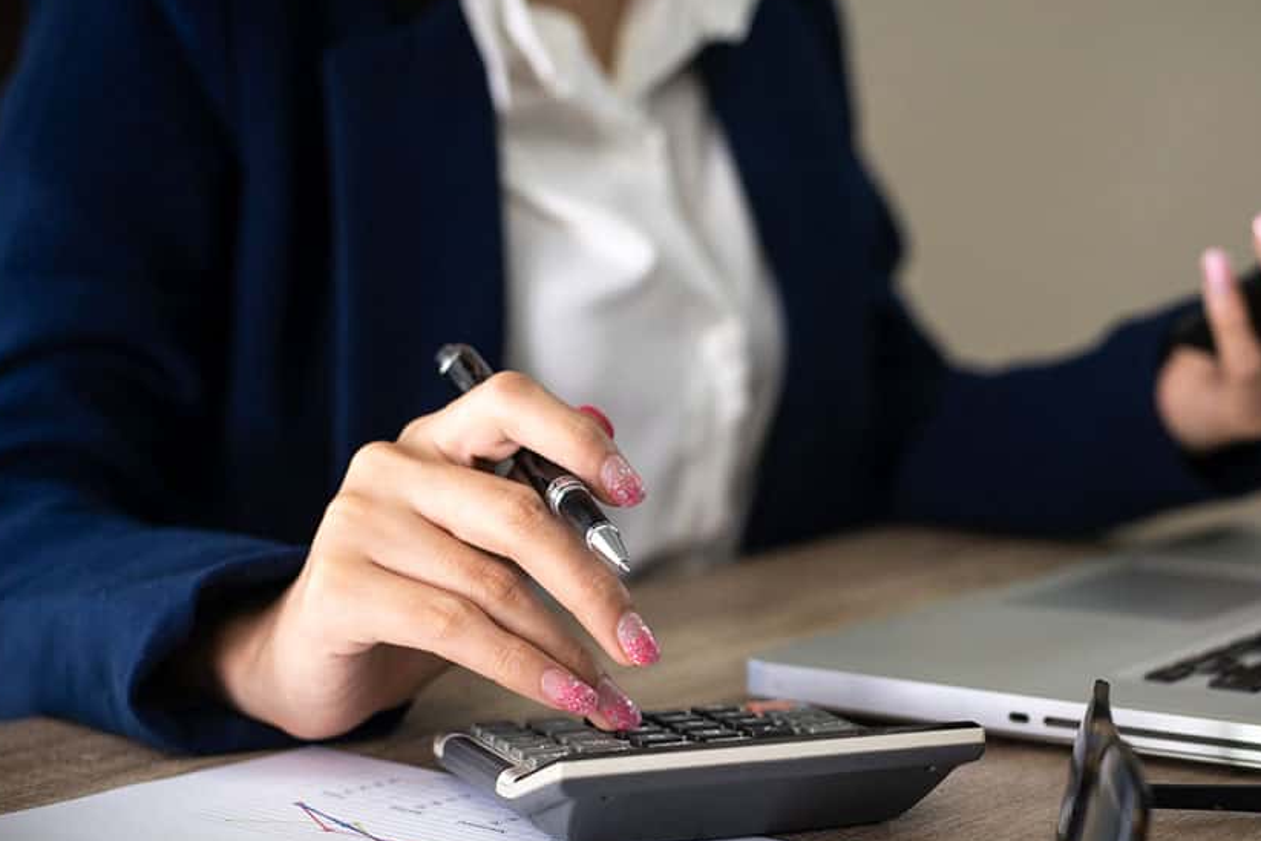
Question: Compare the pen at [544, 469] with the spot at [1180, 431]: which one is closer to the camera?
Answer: pen at [544, 469]

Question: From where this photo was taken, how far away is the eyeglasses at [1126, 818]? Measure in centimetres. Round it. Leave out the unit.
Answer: 63

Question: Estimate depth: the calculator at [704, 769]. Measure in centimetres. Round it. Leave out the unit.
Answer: 67

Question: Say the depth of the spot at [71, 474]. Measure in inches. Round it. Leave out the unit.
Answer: 35

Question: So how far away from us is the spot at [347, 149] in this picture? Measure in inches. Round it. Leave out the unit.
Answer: 39

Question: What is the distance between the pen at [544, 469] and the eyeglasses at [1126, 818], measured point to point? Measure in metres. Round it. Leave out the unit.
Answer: 0.21

